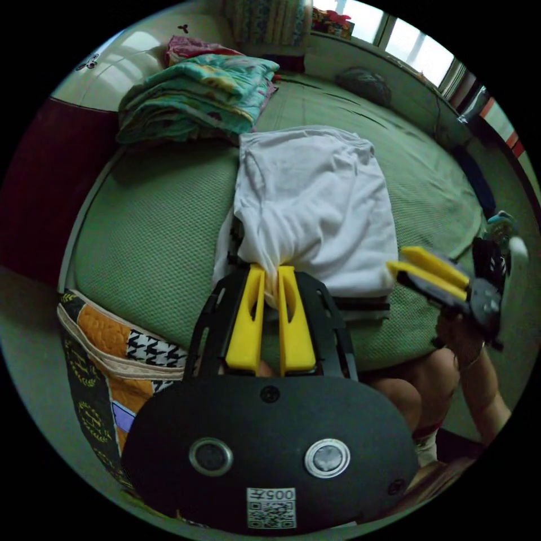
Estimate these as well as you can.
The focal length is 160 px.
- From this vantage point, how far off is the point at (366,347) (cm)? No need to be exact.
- The depth is 26 cm.
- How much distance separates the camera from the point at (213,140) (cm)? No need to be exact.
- 30 cm or so.
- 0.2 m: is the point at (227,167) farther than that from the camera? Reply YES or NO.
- YES
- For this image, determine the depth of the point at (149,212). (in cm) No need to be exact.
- It's 25 cm away.
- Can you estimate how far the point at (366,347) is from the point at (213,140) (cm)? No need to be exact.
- 60 cm or so.
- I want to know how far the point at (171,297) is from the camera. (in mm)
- 231 mm.
